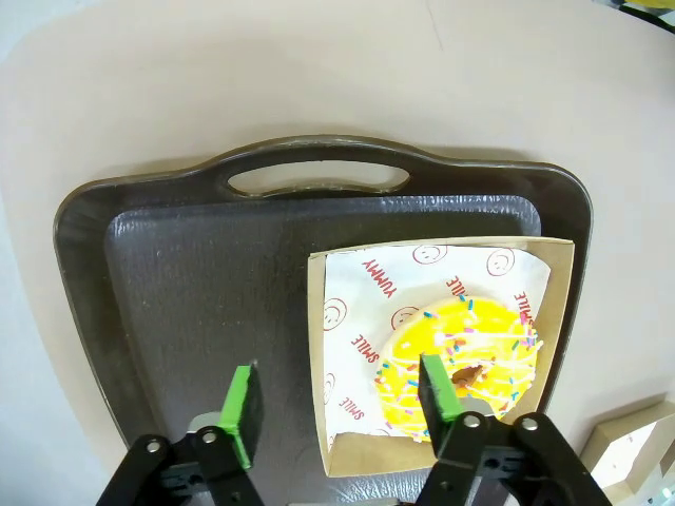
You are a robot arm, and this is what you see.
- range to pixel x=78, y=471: 27.0 cm.
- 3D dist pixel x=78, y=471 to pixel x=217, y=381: 22.5 cm.
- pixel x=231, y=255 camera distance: 20.0 cm.
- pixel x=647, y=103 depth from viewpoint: 17.5 cm.
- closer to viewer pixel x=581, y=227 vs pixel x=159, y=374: Pixel x=581, y=227.
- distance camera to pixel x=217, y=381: 22.8 cm.
